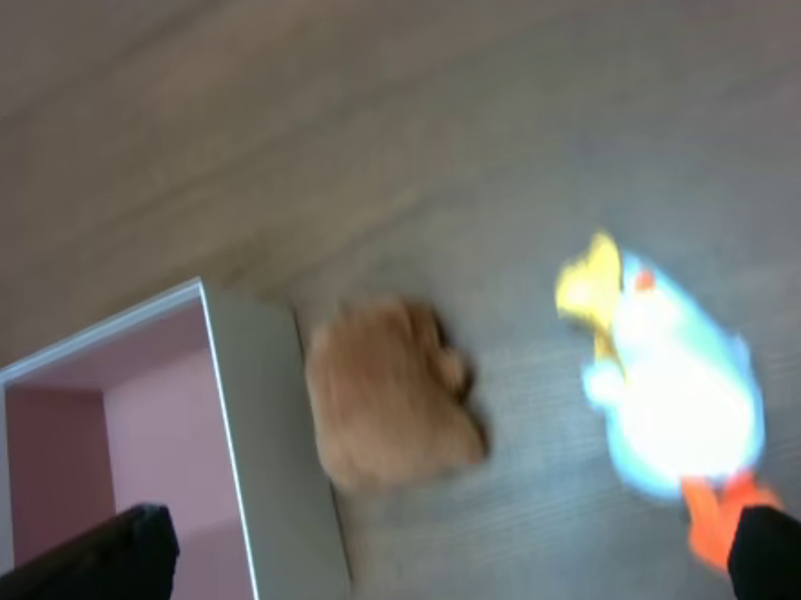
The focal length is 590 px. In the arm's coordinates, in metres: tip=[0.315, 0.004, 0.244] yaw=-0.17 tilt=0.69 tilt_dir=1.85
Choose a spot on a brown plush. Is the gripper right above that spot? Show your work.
Brown plush: pixel (399, 435)
Going straight down, the gripper lands at: (596, 464)
Gap right in the image ~ -0.091 m
Gap up in the image ~ 0.015 m
Image right, in the arm's axes = (cos(yaw), sin(yaw)) = (cos(-0.17), sin(-0.17)) = (0.986, -0.169)
Image up, in the arm's axes = (-sin(yaw), cos(yaw)) = (0.169, 0.986)
Move = gap right * image right + gap up * image up = -0.091 * (0.986, -0.169) + 0.015 * (0.169, 0.986) = (-0.087, 0.030) m
Target = tip + move = (0.315, 0.004) + (-0.087, 0.030) = (0.228, 0.034) m
Distance to move = sqrt((-0.087)**2 + 0.030**2) = 0.092 m
Lined up (within 0.02 m)? 0.092 >= 0.02, so no
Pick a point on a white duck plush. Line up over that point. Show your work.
White duck plush: pixel (669, 377)
Going straight down, the gripper lands at: (596, 464)
Gap right in the image ~ 0.040 m
Gap up in the image ~ 0.044 m
Image right, in the arm's axes = (cos(yaw), sin(yaw)) = (cos(-0.17), sin(-0.17)) = (0.986, -0.169)
Image up, in the arm's axes = (-sin(yaw), cos(yaw)) = (0.169, 0.986)
Move = gap right * image right + gap up * image up = 0.040 * (0.986, -0.169) + 0.044 * (0.169, 0.986) = (0.047, 0.037) m
Target = tip + move = (0.315, 0.004) + (0.047, 0.037) = (0.362, 0.041) m
Distance to move = sqrt(0.047**2 + 0.037**2) = 0.060 m
Already lined up (within 0.02 m)? 0.060 >= 0.02, so no
